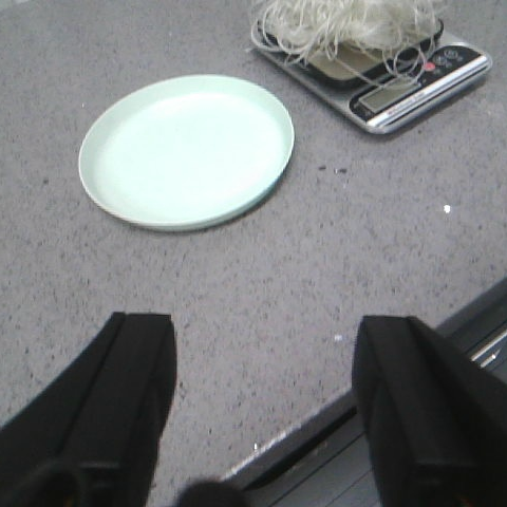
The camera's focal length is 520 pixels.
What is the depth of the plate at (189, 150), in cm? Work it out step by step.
Real size ≈ 18.0 cm
Edges: (80, 152), (290, 152)
Size in pixels = 290 - 80 = 210 px
Distance from the camera = focal length · real size / size in pixels = 520 · 18.0 / 210 = 44.6 cm
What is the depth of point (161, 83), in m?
0.493
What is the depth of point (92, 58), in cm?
56.9
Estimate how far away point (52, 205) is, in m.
0.437
